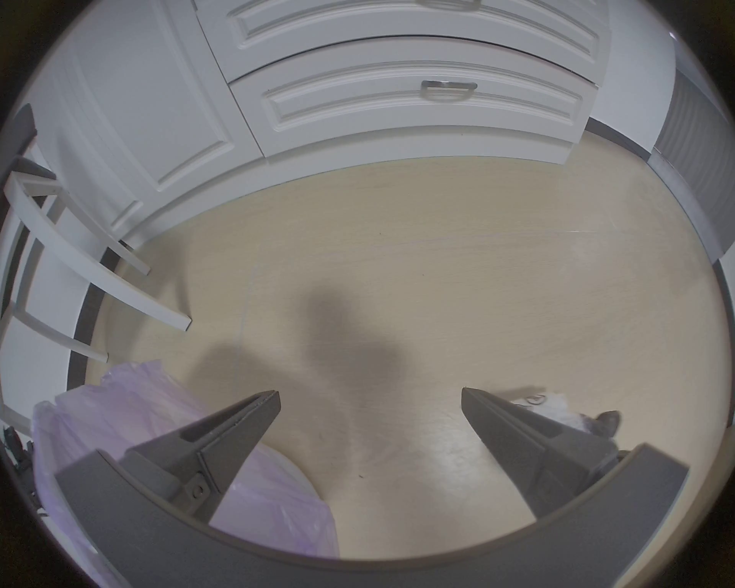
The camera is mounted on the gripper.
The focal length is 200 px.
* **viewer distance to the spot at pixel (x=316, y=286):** 11.3 inches.
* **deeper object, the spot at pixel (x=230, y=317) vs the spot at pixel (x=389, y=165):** The spot at pixel (x=389, y=165).
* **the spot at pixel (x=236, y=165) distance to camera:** 14.2 inches.
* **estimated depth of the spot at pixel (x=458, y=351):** 8.6 inches.
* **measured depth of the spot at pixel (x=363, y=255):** 11.8 inches.
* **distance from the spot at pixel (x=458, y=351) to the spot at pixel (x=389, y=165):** 16.2 inches.
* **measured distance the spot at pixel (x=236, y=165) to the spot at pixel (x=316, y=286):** 14.9 inches.
